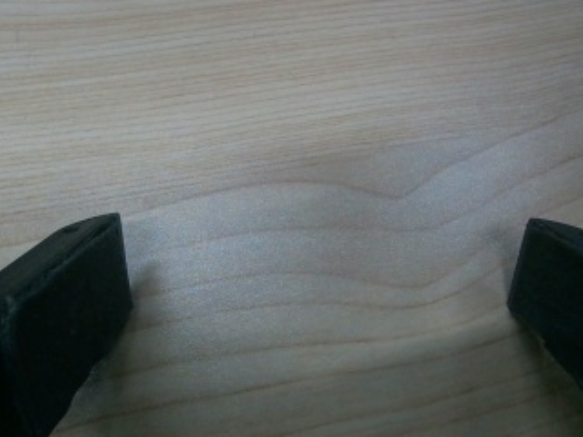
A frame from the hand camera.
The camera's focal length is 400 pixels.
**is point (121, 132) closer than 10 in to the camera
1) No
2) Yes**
2

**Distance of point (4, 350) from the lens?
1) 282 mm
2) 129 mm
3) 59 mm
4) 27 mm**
3

